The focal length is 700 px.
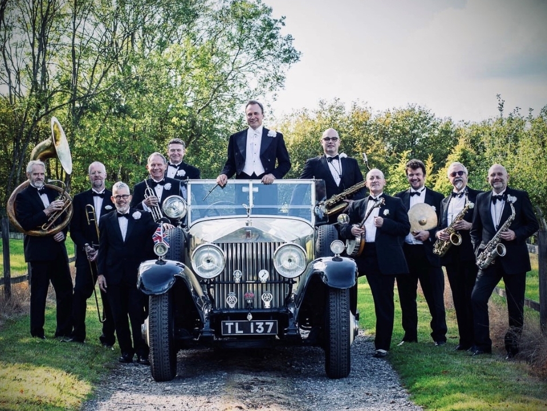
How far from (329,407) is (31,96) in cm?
2532

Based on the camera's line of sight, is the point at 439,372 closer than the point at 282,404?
No

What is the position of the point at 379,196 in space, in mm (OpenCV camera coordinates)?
(1305, -106, 8575)

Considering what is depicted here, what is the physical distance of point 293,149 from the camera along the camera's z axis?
51016 millimetres

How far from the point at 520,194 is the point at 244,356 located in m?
3.80

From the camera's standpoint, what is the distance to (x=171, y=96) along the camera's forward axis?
3082cm

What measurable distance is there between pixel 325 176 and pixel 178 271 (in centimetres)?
325

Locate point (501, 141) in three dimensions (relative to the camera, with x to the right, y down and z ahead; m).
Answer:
(11.03, -3.11, 33.83)

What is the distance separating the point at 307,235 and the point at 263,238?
2.22 feet

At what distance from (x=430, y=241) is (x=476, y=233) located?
2.59 feet

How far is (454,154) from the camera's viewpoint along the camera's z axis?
4383cm

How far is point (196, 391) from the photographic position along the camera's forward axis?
22.1ft

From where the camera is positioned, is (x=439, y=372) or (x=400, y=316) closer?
(x=439, y=372)

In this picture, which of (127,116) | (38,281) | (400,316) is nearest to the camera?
(38,281)

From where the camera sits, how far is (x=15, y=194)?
9.21 meters

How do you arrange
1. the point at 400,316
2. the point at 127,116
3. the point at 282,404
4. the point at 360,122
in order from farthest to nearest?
the point at 360,122
the point at 127,116
the point at 400,316
the point at 282,404

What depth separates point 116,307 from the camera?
8.37 metres

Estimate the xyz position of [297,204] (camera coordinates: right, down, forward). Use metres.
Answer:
(0.29, -0.01, 8.52)

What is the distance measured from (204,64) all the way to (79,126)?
7.67 m

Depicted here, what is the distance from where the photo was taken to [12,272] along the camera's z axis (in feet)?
53.9

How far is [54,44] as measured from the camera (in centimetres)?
3122

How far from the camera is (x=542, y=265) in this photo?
26.4 feet

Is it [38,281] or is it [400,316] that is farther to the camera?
[400,316]
